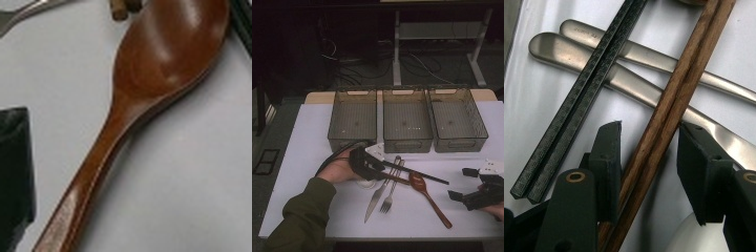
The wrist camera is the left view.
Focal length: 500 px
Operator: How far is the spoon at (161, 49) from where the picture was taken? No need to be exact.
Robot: Roughly 19 cm
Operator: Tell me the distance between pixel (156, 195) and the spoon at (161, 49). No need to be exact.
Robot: Roughly 6 cm
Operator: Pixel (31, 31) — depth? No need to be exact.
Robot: Roughly 24 cm
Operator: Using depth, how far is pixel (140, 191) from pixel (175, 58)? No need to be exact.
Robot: Roughly 5 cm
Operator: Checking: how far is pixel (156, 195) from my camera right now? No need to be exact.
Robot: Roughly 17 cm
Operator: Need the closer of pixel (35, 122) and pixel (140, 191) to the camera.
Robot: Pixel (140, 191)
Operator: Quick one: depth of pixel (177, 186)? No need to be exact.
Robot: Roughly 17 cm
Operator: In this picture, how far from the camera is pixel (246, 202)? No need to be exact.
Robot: Roughly 15 cm
